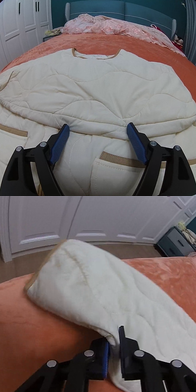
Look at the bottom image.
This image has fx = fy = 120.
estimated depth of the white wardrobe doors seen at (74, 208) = 587 millimeters.
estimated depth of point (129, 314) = 143 millimeters.
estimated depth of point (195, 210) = 968 millimeters.
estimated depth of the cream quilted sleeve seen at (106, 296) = 142 millimeters.
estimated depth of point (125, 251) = 1104 millimeters.
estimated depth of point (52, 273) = 128 millimeters.
